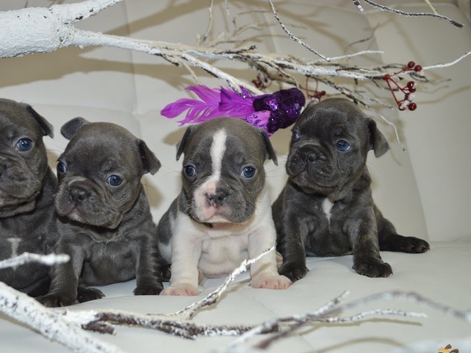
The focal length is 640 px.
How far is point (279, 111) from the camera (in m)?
0.628
